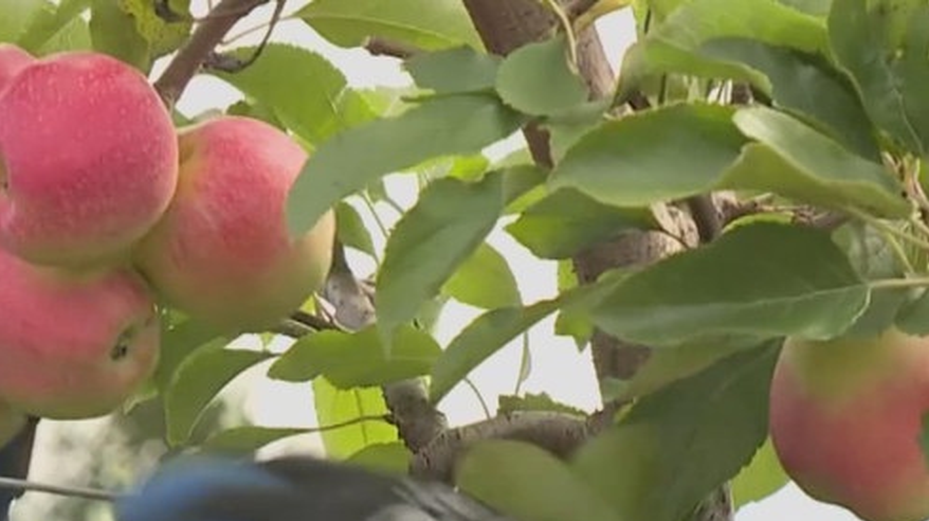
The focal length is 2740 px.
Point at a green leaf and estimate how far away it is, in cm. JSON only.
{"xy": [719, 160], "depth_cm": 83.1}
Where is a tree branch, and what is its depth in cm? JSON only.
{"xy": [399, 393], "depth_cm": 108.3}
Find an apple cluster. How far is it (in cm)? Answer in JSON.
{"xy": [72, 237], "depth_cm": 87.7}
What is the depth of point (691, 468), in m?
0.885
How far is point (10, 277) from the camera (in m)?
0.896
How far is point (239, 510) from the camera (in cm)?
76.6
